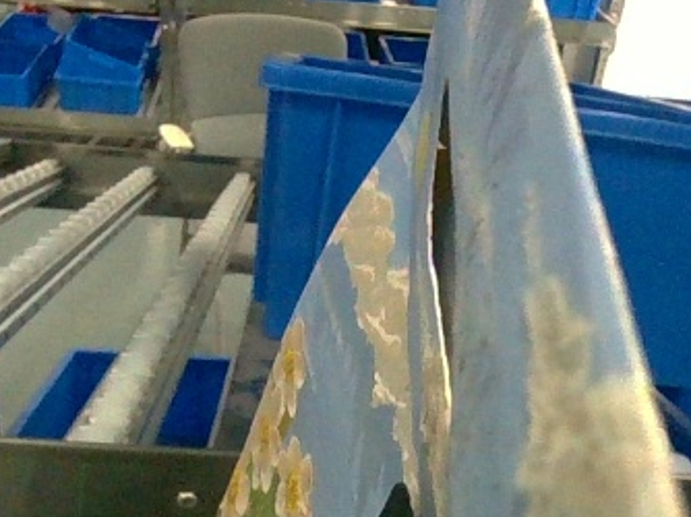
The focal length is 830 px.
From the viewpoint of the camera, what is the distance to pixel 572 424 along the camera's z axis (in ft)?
0.210

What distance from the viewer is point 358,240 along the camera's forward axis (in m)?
0.147

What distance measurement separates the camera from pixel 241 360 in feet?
1.792

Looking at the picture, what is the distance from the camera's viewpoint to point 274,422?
6.85 inches

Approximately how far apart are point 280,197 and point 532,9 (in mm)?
438

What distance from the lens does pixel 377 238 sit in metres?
0.140

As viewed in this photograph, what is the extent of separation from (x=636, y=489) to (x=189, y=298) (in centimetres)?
66.6

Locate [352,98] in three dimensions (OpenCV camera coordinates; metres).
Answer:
(0.004, -0.094, 0.492)

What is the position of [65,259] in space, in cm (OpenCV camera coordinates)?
(-28.6, 0.2, 84.5)

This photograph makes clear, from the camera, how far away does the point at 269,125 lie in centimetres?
52.0

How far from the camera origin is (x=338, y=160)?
20.03 inches

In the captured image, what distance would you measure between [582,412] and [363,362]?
0.221 feet

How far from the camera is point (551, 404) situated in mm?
66

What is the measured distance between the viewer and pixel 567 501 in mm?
60

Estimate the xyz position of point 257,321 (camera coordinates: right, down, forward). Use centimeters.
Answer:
(-6.2, 4.5, 57.9)
